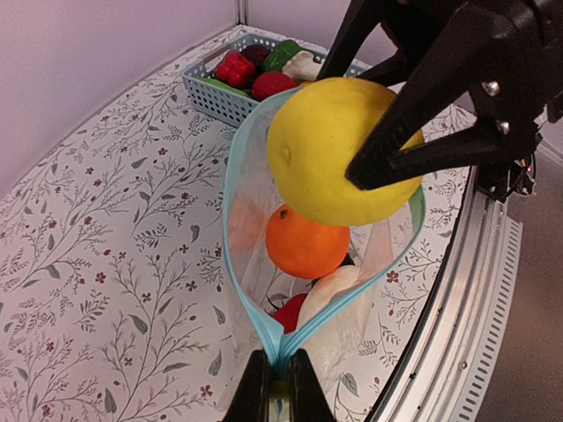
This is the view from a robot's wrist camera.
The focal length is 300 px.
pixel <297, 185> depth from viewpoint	0.134 m
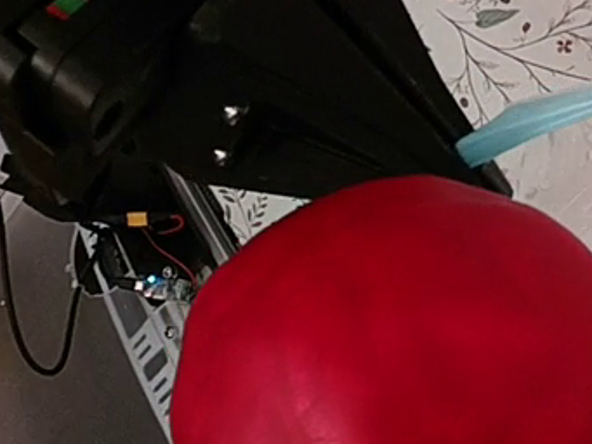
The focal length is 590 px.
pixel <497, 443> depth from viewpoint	0.061 m
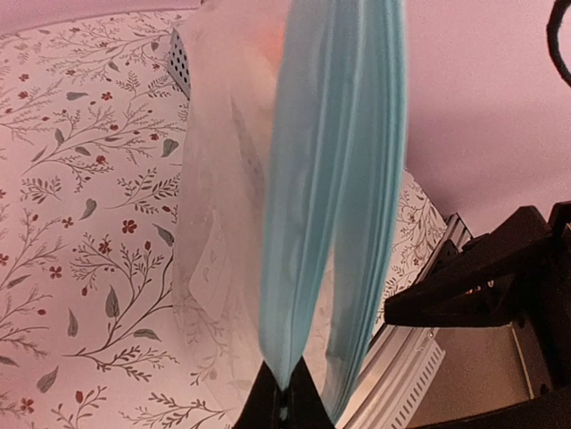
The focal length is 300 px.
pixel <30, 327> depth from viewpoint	0.198 m
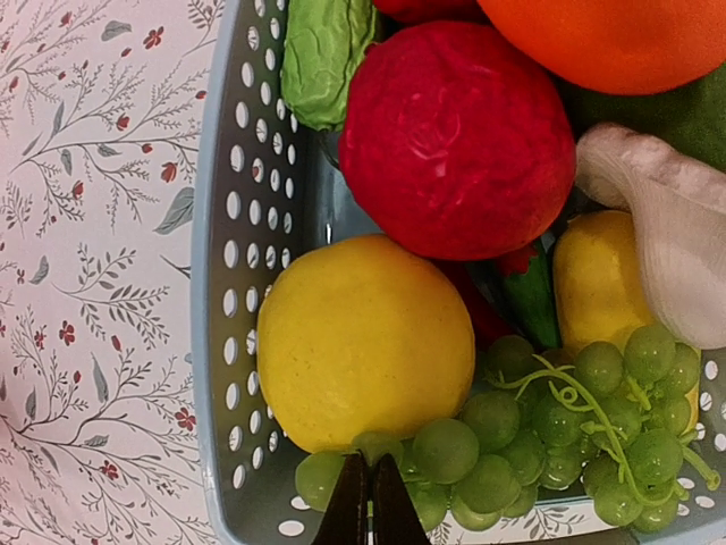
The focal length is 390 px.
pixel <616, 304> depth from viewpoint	0.115 m
